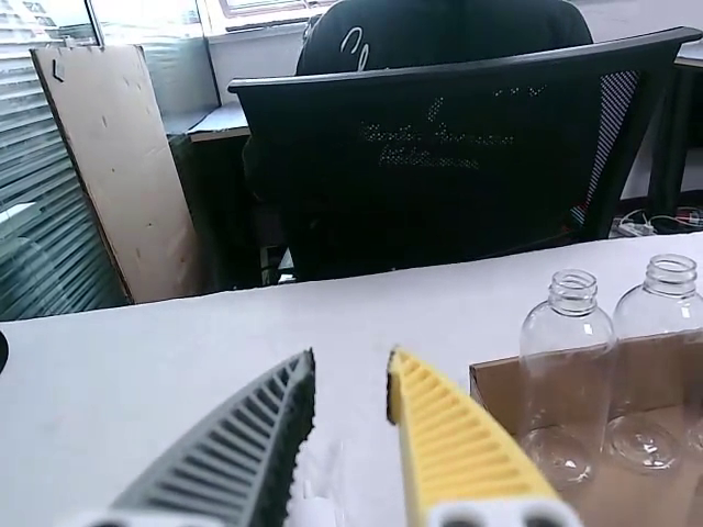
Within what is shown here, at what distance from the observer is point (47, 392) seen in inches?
15.11

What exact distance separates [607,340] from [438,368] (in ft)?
0.461

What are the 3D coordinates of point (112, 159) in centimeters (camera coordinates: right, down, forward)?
(-50.5, -21.9, 104.9)

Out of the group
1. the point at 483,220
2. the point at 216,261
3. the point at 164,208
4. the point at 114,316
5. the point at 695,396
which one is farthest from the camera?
the point at 216,261

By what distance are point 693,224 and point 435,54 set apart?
1.874m

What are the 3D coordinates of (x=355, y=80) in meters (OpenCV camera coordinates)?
(0.003, -0.176, 0.479)

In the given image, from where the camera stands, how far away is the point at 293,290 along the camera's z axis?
0.482 meters

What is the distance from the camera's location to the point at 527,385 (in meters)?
0.239

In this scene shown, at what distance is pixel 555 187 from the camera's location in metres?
0.613

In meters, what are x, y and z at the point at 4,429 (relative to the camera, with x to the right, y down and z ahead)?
(-0.245, 0.117, 0.349)

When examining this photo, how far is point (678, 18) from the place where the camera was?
6.154 ft

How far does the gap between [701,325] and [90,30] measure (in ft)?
4.169

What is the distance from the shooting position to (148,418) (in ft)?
1.123

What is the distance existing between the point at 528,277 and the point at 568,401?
0.715 feet

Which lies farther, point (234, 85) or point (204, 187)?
point (204, 187)

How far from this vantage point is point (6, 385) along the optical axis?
39.8 cm

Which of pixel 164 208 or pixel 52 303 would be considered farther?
pixel 164 208

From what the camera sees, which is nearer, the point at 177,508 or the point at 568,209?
the point at 177,508

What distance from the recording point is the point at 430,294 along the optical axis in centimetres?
44.0

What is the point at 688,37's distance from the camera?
0.459 meters

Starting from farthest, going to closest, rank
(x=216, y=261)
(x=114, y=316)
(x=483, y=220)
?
(x=216, y=261) > (x=483, y=220) > (x=114, y=316)

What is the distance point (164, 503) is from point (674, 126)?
227.3cm

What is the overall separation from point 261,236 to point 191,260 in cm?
61.7
